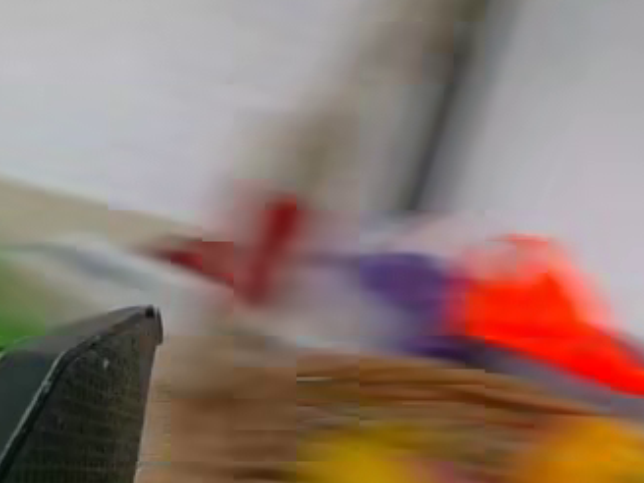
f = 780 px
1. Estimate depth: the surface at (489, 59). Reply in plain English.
Close to 84.3 cm.
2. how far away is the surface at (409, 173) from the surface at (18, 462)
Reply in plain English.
Estimated: 86.1 cm.
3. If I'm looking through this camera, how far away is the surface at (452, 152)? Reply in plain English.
It's 89.4 cm away.
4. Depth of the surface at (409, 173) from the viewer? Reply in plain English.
I'd say 90.8 cm.
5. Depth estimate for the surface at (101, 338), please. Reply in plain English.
I'd estimate 8.2 cm.
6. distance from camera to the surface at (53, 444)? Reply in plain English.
That's 6.8 cm.
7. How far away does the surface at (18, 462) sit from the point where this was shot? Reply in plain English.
I'd estimate 6.2 cm.
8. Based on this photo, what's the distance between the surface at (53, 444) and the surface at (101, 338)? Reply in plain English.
Somewhere around 1.6 cm.
